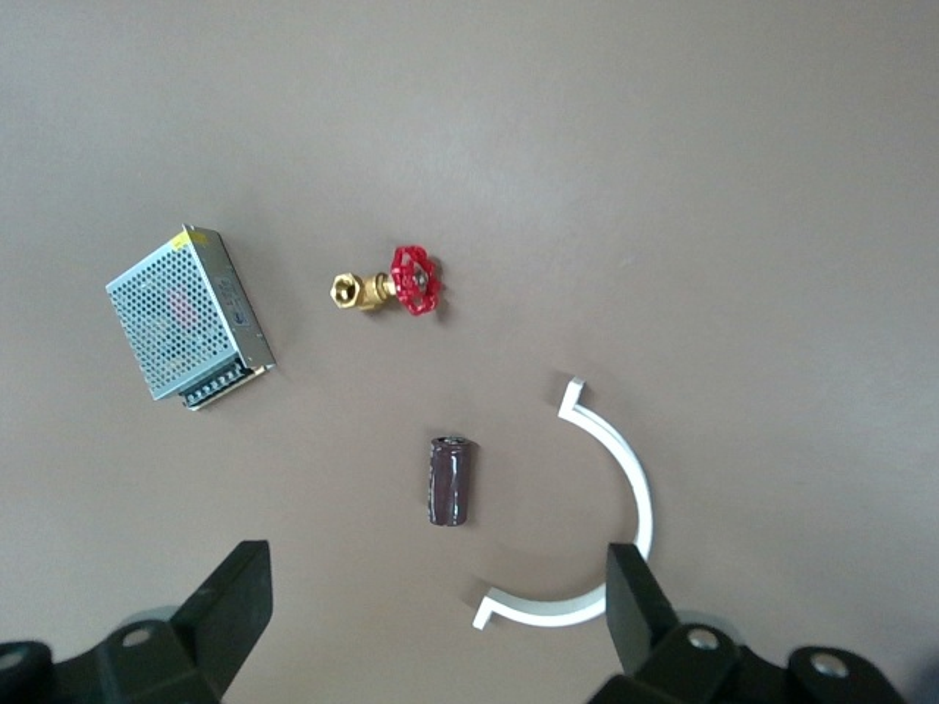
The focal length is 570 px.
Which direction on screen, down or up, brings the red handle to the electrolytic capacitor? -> Down
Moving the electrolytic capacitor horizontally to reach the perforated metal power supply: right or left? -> Left
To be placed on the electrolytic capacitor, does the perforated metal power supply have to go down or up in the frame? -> Down
